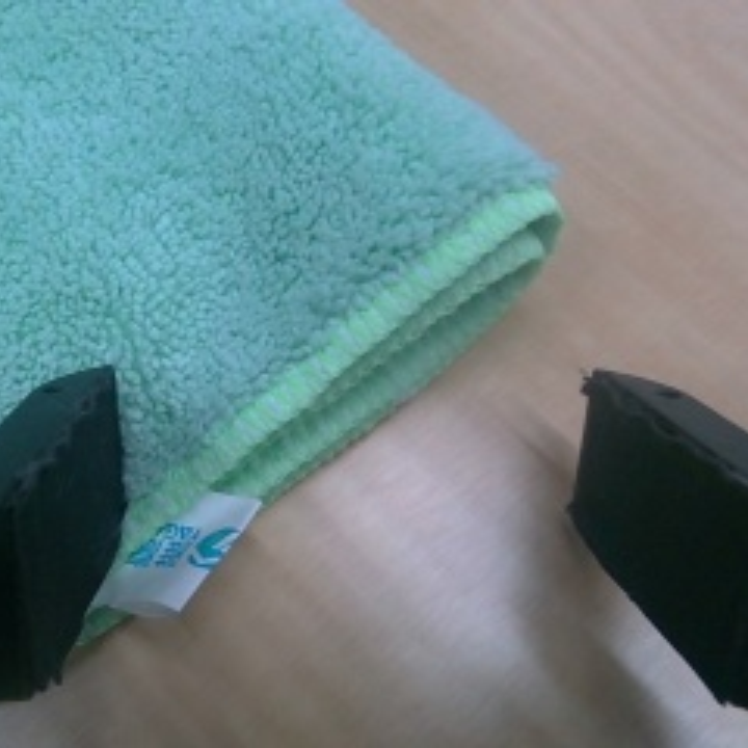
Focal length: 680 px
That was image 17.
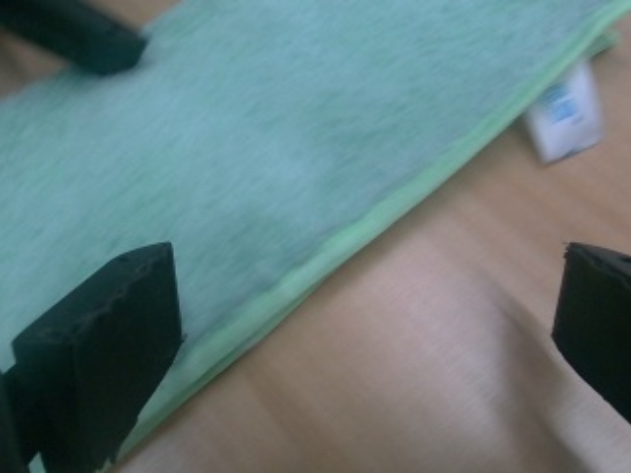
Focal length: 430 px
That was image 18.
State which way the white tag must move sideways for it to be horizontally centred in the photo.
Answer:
left
